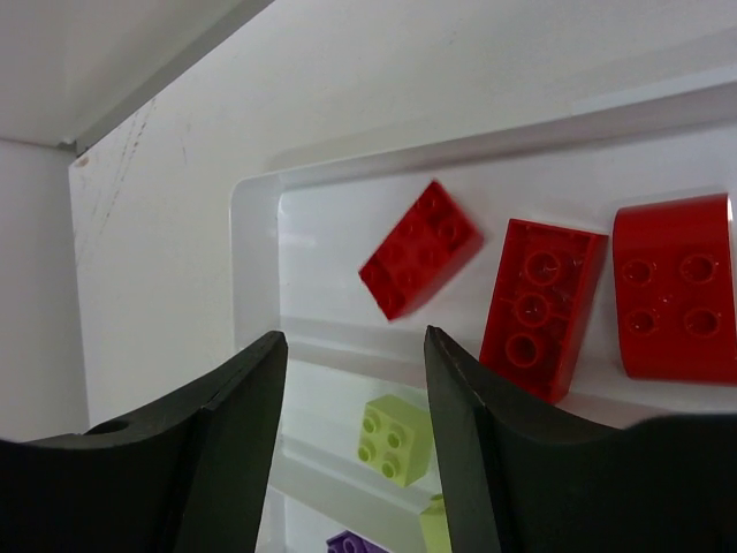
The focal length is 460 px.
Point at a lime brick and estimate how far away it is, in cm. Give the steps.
Location: (395, 446)
Opposite edges: (388, 477), (404, 401)
Apparent span = sqrt((404 - 388)^2 + (477 - 401)^2) = 78 px
True span ≈ 3.7 cm
Distance from the camera = focal length * true span / apparent span = 460 * 3.7 / 78 = 21.8 cm
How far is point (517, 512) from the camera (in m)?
0.060
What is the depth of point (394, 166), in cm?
21.8
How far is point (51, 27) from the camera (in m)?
0.328
